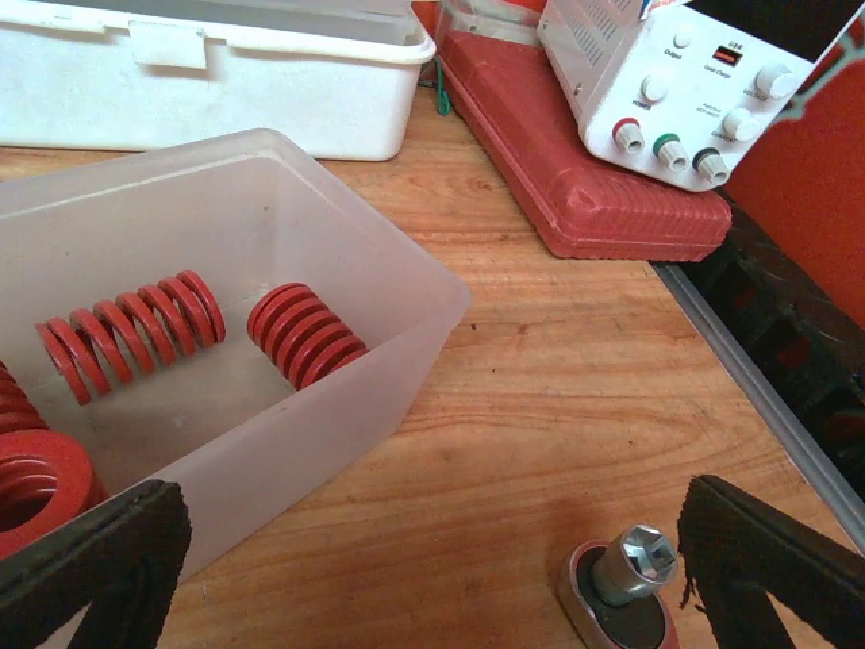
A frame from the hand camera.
Does the end effector need a leftward or rightward shift to align with the white box at (125, 75)? Left.
Tell me whether the jaws would still fall short of the white box at (125, 75) once pushed 300mm along their axis. (yes/no) No.
